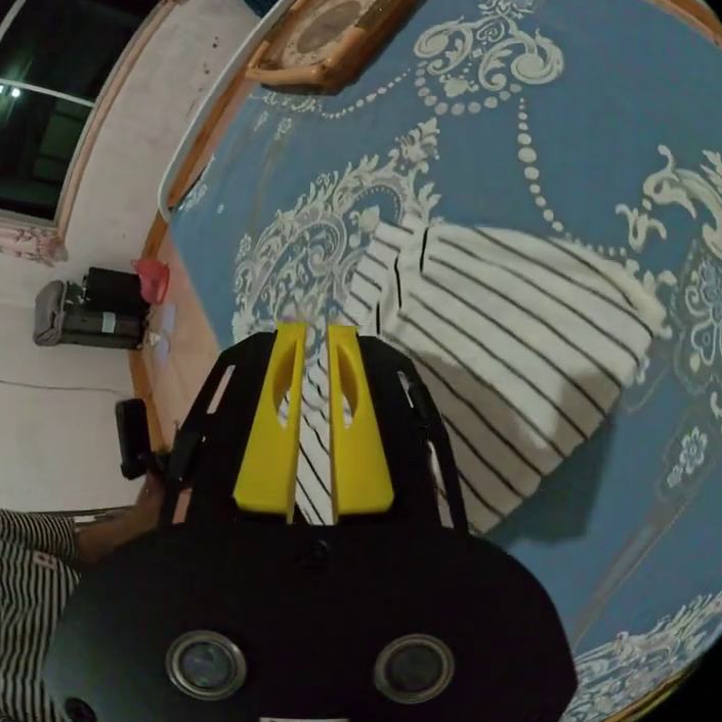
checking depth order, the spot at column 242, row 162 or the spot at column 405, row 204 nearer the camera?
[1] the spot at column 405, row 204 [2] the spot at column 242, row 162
1
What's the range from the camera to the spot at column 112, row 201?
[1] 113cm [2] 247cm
2
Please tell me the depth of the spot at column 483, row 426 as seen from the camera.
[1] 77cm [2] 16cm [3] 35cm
3
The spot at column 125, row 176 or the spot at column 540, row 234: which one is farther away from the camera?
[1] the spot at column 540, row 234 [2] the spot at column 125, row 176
2
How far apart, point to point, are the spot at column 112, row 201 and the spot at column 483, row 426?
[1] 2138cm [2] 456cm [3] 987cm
2
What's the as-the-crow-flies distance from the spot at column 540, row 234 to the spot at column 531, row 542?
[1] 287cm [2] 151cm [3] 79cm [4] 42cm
4
